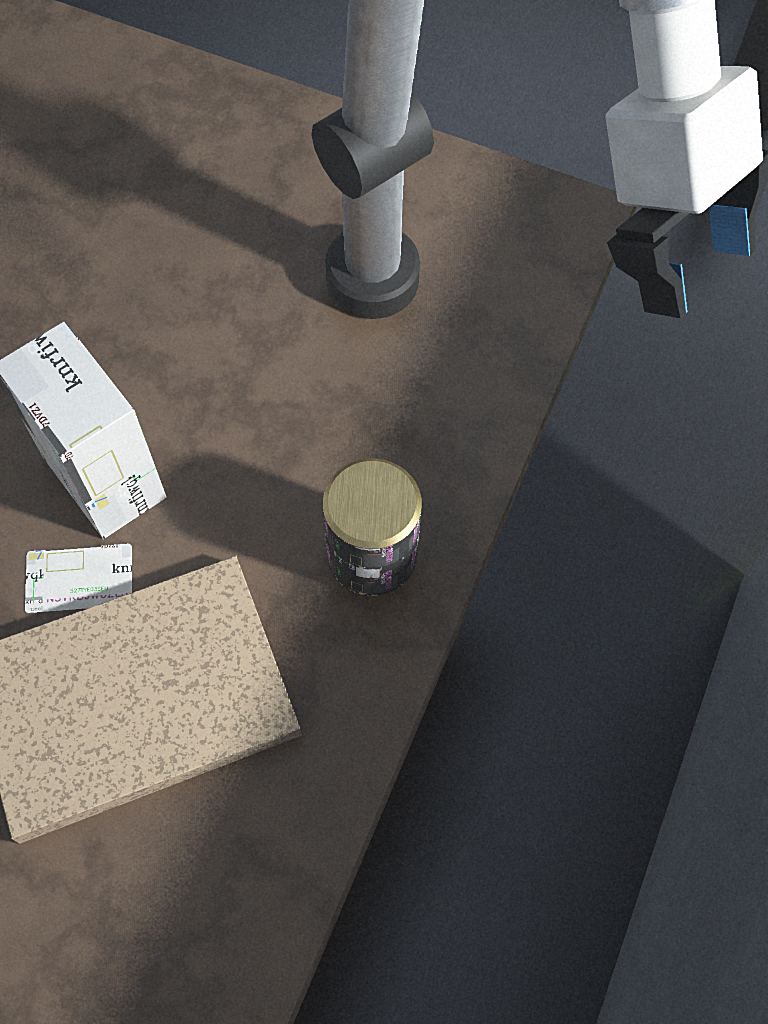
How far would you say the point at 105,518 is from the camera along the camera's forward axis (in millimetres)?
991

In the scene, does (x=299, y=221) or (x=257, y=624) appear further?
(x=299, y=221)

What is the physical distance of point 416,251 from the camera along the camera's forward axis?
109.7 cm

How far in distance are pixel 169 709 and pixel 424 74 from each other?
155.0 centimetres

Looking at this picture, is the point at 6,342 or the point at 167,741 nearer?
the point at 167,741

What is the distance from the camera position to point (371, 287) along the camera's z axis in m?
1.078

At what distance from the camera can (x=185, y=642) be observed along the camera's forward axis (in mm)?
957

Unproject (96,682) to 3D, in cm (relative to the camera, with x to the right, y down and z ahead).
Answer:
(-22.1, 13.1, 94.4)

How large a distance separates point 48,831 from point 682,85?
676 millimetres

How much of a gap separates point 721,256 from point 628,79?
394 mm

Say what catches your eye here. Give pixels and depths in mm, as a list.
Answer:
- box [135,698]: 939 mm

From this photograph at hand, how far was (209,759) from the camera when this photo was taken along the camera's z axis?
0.920 m

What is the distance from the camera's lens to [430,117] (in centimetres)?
212.1

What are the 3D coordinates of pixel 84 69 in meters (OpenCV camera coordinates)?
(-0.298, -0.440, 1.221)

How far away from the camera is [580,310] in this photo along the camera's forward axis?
1.112 metres

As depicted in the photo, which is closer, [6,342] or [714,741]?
[6,342]

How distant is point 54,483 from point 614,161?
58.1cm

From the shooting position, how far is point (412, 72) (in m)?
0.858
